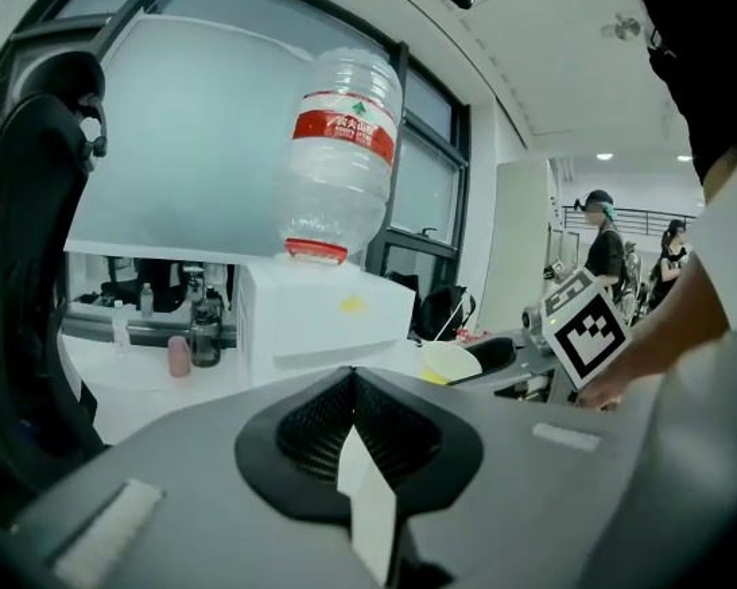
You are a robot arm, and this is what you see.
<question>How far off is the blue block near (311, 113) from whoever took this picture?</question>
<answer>I can't see the blue block here.</answer>
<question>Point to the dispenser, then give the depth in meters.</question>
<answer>(322, 324), 0.277 metres</answer>
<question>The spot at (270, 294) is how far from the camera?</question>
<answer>Looks like 0.226 metres.</answer>
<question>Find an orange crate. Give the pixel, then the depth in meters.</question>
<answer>There isn't an orange crate in this view.</answer>
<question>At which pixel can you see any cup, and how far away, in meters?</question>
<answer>(452, 361), 0.242 metres</answer>
